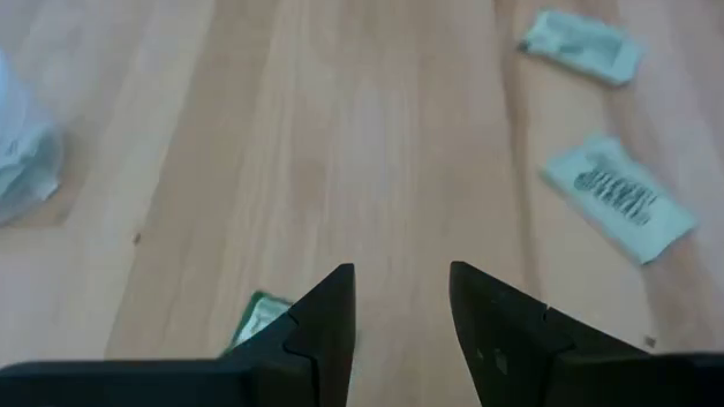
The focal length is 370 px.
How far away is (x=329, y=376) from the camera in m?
0.067

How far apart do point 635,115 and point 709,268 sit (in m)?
0.079

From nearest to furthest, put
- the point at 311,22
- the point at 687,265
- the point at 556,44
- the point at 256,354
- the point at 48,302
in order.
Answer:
the point at 256,354 → the point at 687,265 → the point at 48,302 → the point at 556,44 → the point at 311,22

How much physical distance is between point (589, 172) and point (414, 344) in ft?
0.383

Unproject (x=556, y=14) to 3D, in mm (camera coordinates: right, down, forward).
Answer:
(115, -112, 219)

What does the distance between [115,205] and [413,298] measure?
0.168 meters

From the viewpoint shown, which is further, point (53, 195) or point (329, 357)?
point (53, 195)

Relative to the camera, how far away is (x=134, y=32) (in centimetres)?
26.2

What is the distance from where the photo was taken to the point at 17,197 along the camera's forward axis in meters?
0.207

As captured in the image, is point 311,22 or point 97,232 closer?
point 97,232

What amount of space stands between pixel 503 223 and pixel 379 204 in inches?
2.32

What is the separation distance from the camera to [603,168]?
178 mm

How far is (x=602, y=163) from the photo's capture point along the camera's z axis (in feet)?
0.587

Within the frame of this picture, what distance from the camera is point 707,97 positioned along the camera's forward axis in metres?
0.186

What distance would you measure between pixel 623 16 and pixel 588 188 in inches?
4.61

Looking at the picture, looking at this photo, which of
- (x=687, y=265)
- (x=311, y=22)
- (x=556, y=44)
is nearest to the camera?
(x=687, y=265)

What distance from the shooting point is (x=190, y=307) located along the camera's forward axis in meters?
0.175

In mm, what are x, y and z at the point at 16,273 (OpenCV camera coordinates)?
(-181, 37, 195)

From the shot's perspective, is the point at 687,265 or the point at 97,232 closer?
the point at 687,265

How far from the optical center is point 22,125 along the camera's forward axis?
187 mm

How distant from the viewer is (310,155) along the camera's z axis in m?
0.202

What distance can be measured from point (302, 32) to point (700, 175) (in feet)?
0.754

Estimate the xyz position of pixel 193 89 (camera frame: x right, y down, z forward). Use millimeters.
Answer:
(-105, -71, 233)
